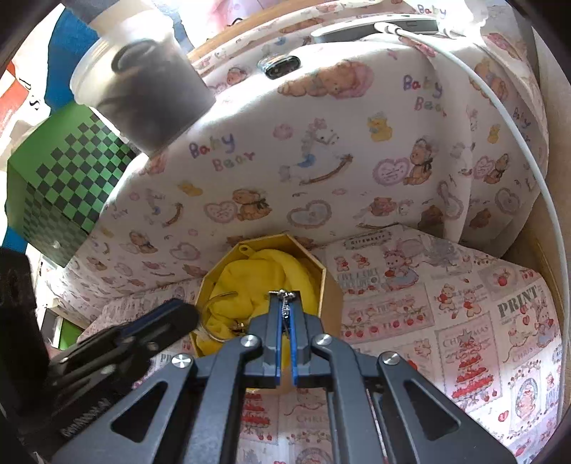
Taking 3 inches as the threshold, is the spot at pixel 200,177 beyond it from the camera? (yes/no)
Yes
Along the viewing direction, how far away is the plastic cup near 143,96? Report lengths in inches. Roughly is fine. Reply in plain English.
I'd say 4 inches.
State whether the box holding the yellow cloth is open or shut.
open
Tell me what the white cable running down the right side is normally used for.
carrying power or data
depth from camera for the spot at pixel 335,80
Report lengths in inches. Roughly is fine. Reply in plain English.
3 inches or so.
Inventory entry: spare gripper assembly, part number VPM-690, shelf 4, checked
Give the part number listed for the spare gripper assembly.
VPM-690
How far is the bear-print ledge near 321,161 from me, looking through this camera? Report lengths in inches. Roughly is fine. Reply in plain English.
5 inches or so.
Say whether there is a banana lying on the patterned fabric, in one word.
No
